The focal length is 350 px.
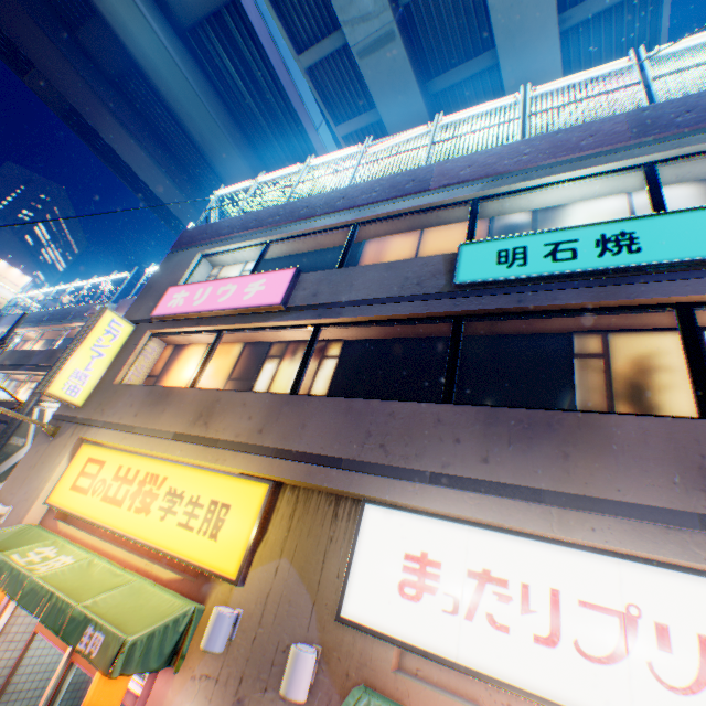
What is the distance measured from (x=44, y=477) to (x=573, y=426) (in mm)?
10257

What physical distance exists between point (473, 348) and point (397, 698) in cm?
456

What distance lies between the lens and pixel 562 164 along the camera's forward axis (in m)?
6.48

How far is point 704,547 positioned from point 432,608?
2541 millimetres

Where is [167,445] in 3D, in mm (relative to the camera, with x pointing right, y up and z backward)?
(-3544, -1756, -6730)

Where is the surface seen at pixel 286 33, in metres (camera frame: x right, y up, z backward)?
(-3.16, 15.13, -16.72)

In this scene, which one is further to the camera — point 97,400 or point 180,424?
point 97,400

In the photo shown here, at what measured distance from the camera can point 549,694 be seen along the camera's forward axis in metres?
3.09

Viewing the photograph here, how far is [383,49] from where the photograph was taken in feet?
49.2

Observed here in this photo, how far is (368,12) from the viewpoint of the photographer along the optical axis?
46.3ft

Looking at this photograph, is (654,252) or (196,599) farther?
(196,599)

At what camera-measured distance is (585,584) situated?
338 cm

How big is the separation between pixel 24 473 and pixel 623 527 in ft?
37.3

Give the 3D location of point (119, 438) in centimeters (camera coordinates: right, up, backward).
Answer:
(-493, -181, -746)

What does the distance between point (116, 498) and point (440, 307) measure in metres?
6.94

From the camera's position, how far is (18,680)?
685 centimetres

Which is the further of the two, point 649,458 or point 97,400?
point 97,400

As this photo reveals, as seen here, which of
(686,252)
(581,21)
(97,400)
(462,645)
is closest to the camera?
(462,645)

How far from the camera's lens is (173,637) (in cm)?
453

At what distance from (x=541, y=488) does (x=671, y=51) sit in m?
9.26

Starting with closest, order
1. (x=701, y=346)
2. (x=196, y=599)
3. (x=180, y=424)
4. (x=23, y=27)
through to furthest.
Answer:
1. (x=701, y=346)
2. (x=196, y=599)
3. (x=180, y=424)
4. (x=23, y=27)

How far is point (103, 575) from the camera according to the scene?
5.57 metres

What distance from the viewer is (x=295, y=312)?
734cm
